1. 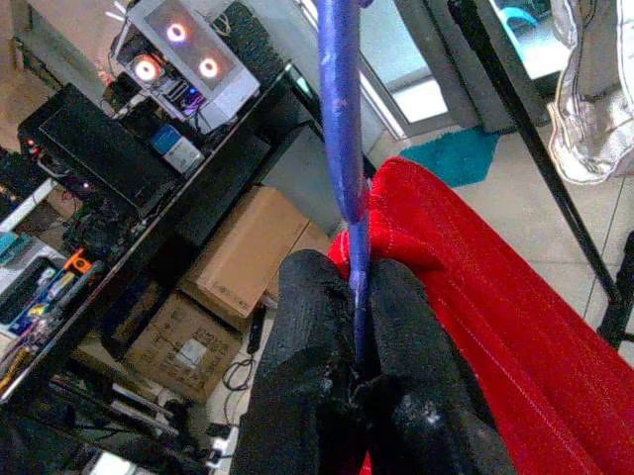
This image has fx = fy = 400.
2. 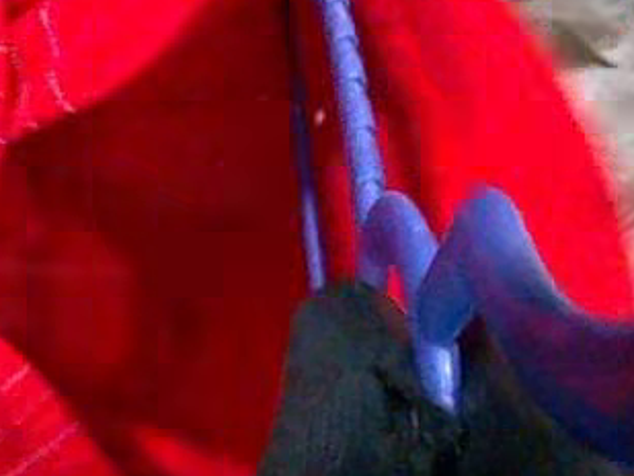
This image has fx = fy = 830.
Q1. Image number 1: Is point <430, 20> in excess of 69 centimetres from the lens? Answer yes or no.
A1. Yes

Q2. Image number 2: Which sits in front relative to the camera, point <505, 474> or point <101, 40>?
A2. Point <505, 474>

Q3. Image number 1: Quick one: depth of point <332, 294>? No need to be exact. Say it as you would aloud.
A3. Seven centimetres

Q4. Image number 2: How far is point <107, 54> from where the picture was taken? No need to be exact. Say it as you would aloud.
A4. Sixteen centimetres

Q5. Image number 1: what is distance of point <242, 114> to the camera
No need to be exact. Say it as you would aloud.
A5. One hundred thirty-one centimetres

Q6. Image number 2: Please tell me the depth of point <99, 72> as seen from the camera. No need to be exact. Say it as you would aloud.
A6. Sixteen centimetres

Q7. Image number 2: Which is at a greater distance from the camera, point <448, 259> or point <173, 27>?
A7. Point <173, 27>

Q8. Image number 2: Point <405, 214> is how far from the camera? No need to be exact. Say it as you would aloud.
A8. Ten centimetres

